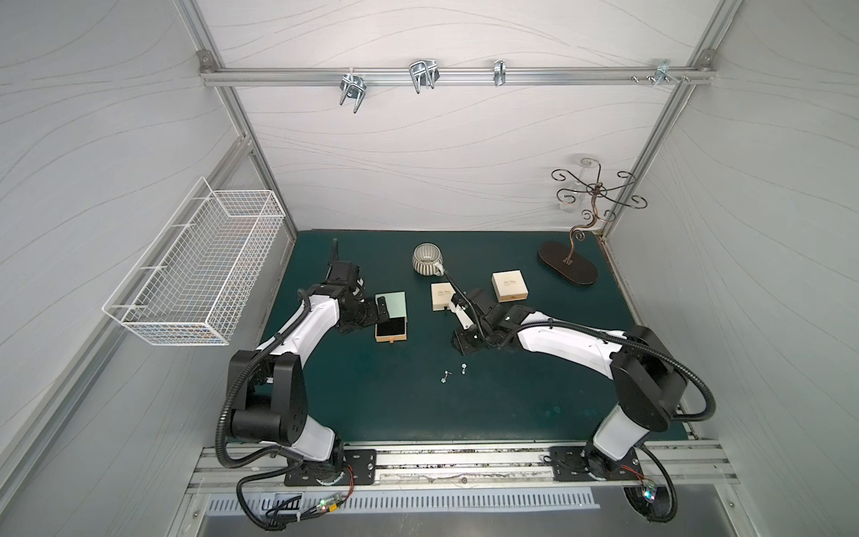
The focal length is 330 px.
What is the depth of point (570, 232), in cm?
105.6
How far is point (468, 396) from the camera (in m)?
0.87
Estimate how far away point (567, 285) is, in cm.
110.7
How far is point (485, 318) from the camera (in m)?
0.68
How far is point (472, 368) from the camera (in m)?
0.90
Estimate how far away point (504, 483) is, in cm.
73.2
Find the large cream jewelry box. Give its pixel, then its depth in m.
(509, 286), 1.047 m
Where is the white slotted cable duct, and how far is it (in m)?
(473, 500), 0.714 m
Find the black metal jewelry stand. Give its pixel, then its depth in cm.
(559, 257), 113.6 cm
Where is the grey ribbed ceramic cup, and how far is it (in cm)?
(430, 262), 105.5 cm
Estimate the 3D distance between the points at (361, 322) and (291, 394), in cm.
34.8
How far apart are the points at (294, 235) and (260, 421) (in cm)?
91.2
